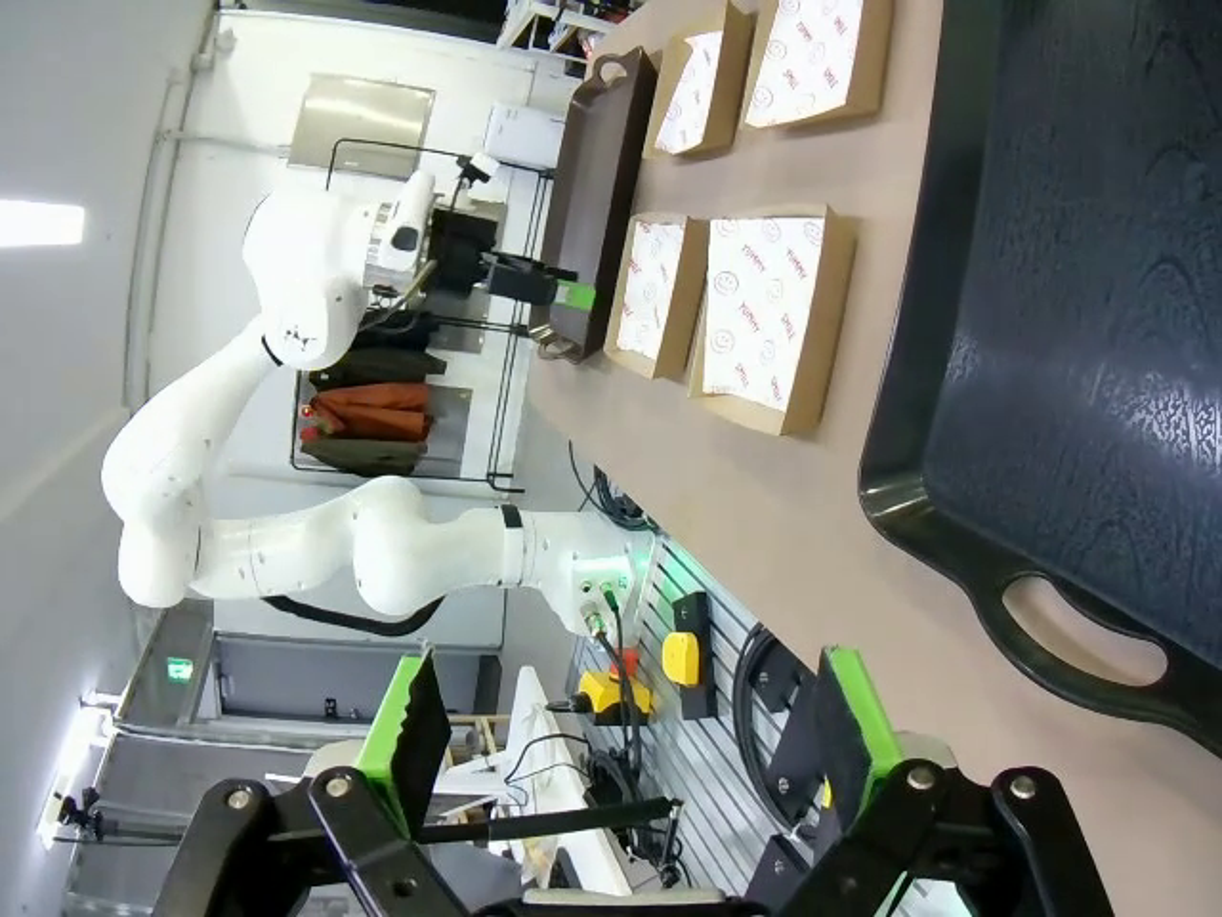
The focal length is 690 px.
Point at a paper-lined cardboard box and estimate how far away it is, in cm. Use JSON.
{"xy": [659, 287], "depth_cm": 60.9}
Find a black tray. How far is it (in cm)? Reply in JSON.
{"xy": [1045, 438], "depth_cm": 26.0}
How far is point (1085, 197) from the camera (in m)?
0.235
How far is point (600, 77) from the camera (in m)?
0.842
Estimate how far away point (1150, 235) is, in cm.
20.7
